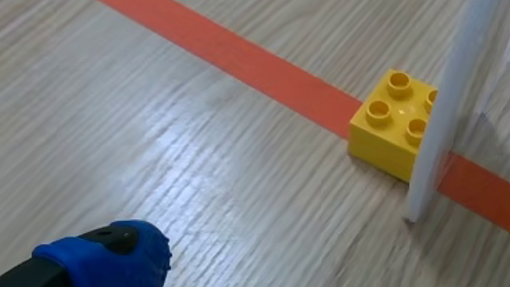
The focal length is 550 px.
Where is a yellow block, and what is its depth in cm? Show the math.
Pixel: (386, 127)
Endpoints: (375, 165), (404, 73)
Size in the image = √((404 − 375)² + (165 − 73)²) = 96 px
True size ≈ 3.6 cm
Depth = focal length × true size ÷ size in the image = 550 × 3.6 ÷ 96 = 20.6 cm
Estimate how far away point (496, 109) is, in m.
0.23
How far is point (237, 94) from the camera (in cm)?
22.5
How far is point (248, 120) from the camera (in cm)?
21.9
